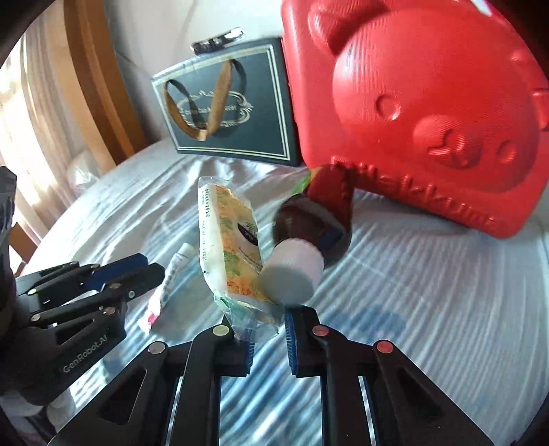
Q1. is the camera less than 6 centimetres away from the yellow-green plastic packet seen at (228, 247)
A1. No

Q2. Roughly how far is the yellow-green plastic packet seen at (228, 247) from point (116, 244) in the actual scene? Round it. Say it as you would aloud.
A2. Twenty-six centimetres

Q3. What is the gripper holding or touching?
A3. Possibly a plastic packet and a dark red bottle-like object; contact is unclear

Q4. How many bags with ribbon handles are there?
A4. One

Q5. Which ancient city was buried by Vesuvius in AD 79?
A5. Pompeii was buried by the eruption of Vesuvius in AD 79.

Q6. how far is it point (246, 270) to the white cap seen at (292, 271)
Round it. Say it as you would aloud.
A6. Two centimetres

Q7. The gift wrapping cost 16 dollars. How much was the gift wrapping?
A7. The gift wrapping cost 16 dollars.

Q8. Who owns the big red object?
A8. Can't tell from the photo

